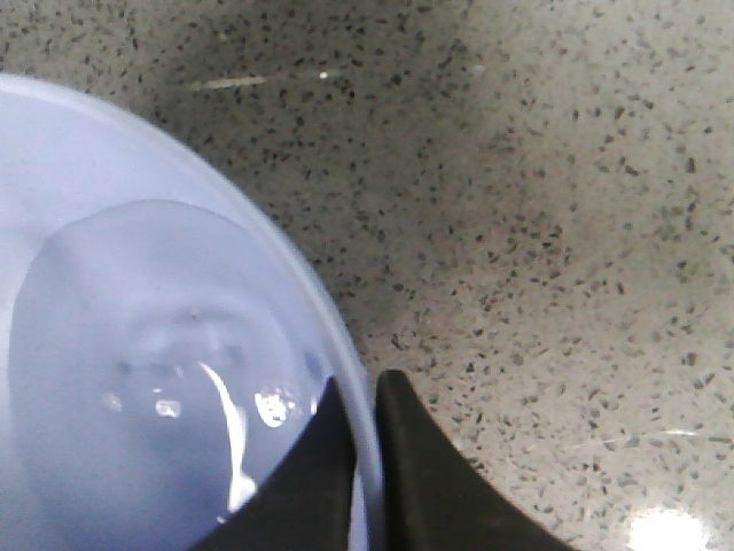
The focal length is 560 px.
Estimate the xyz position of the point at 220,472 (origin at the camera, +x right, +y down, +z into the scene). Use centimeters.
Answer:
(-3.9, 5.5, 14.8)

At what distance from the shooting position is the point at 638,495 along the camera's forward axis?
139mm

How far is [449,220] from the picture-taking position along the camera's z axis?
0.485 feet

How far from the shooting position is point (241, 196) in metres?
0.132

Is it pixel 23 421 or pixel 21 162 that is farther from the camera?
pixel 23 421

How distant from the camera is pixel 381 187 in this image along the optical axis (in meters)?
0.152

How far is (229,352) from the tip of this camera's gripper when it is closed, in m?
0.047

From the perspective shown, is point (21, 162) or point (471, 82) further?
point (471, 82)

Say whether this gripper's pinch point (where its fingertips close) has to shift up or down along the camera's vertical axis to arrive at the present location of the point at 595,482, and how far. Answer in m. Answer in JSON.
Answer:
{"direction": "down", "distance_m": 0.023}

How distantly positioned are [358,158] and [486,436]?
0.267 feet

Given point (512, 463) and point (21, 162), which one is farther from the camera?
point (512, 463)

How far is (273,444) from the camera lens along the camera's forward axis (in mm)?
144

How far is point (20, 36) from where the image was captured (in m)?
0.178

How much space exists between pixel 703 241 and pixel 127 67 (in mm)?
164

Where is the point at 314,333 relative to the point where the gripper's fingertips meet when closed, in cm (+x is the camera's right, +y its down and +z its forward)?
(-1.4, -1.5, 1.9)

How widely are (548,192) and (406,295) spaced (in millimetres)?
45

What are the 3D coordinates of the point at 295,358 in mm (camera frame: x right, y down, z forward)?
(-19, 24, 139)

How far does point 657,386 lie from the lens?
137 millimetres

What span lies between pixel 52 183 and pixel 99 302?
3.3cm

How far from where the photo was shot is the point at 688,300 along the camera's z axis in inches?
5.32

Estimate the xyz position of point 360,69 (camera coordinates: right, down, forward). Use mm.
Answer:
(-3, -52, 152)

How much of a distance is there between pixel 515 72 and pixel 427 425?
94 millimetres

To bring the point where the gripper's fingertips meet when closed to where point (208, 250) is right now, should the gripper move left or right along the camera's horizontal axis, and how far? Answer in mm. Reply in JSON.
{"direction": "left", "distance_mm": 41}

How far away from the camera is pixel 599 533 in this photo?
14.2cm

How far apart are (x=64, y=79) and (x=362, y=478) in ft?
0.507
